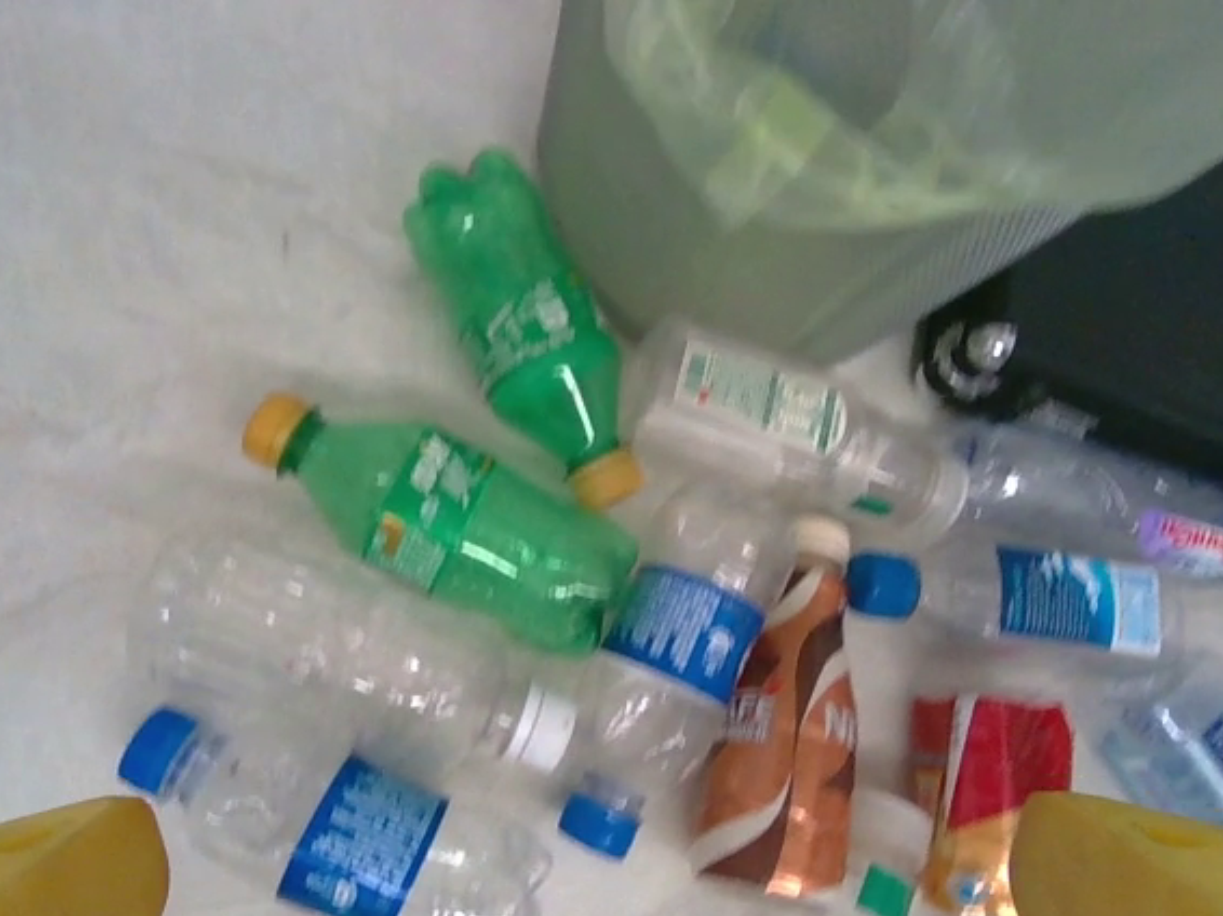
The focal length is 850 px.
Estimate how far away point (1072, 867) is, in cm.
8.3
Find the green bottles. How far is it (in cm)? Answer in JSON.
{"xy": [474, 519], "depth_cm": 31.7}
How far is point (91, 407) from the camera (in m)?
0.353
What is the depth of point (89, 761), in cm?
32.3
